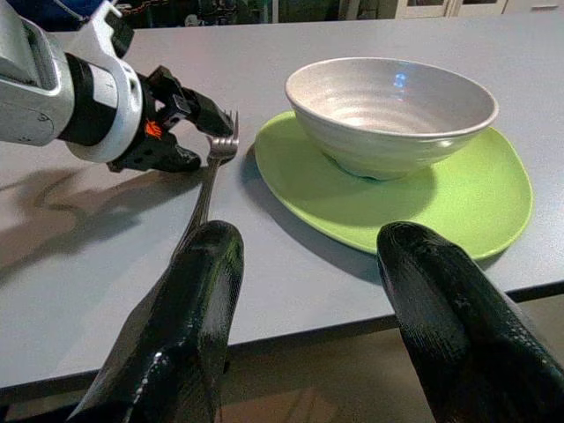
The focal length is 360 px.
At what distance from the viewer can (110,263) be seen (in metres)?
0.226

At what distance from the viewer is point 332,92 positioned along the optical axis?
1.056ft

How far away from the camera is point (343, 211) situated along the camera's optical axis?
0.841ft

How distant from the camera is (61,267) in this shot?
22.3 centimetres

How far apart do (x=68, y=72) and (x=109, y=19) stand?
0.068 metres

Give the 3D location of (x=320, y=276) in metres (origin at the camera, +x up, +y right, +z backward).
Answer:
(-0.042, 0.024, -0.219)

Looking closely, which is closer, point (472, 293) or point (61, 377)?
point (472, 293)

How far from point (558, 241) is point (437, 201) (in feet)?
0.261

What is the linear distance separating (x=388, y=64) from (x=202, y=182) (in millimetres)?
199

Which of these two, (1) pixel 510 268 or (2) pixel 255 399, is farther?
(2) pixel 255 399

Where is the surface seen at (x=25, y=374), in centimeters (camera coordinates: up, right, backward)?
(-8.0, -12.4, -17.4)

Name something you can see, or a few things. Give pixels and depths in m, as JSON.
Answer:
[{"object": "plate", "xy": [441, 203], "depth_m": 0.263}]

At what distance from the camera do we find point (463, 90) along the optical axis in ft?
0.967

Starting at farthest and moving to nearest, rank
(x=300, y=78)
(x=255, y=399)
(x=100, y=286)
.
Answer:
(x=255, y=399) > (x=300, y=78) > (x=100, y=286)

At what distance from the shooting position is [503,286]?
0.213m

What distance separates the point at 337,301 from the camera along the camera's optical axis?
20.6 cm

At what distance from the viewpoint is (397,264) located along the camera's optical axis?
0.282 ft
